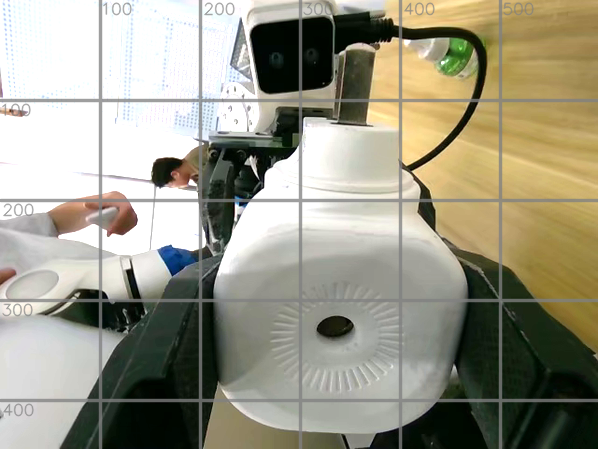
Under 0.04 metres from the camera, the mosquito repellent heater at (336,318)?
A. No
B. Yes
A
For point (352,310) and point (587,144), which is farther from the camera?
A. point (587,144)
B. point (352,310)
A
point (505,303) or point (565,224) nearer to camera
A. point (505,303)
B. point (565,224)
A
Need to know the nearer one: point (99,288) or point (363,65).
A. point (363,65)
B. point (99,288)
A
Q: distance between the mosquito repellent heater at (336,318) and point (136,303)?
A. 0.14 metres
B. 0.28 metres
B
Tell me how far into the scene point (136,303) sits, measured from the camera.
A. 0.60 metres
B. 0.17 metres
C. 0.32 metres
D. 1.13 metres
C
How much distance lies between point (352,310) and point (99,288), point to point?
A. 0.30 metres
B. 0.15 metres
A
